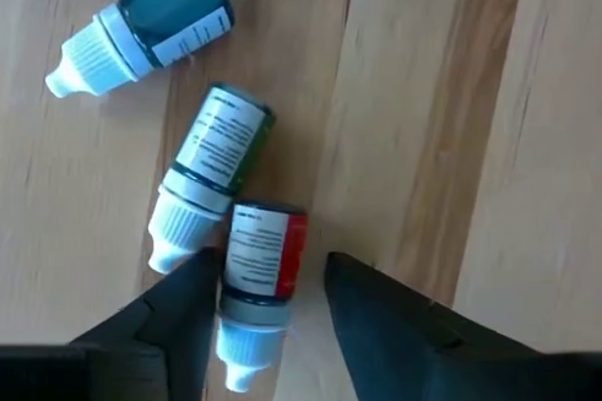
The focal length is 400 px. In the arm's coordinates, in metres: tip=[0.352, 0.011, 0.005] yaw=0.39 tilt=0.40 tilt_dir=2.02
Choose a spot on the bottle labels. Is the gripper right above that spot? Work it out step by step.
Bottle labels: at (260, 249)
Going straight down, the gripper lands at: (281, 270)
Gap right in the image ≈ -0.006 m
Gap up in the image ≈ 0.007 m
Image right, in the arm's axes = (cos(yaw), sin(yaw)) = (cos(0.39), sin(0.39)) = (0.925, 0.380)
Image up, in the arm's axes = (-sin(yaw), cos(yaw)) = (-0.380, 0.925)
Move = gap right × image right + gap up × image up = -0.006 × (0.925, 0.380) + 0.007 × (-0.380, 0.925) = (-0.008, 0.004) m
New position = tip + move = (0.352, 0.011) + (-0.008, 0.004) = (0.344, 0.015) m
Length of the move = √((-0.008)² + 0.004²) = 0.009 m
Lined up (within 0.02 m)? 0.009 < 0.02, so yes
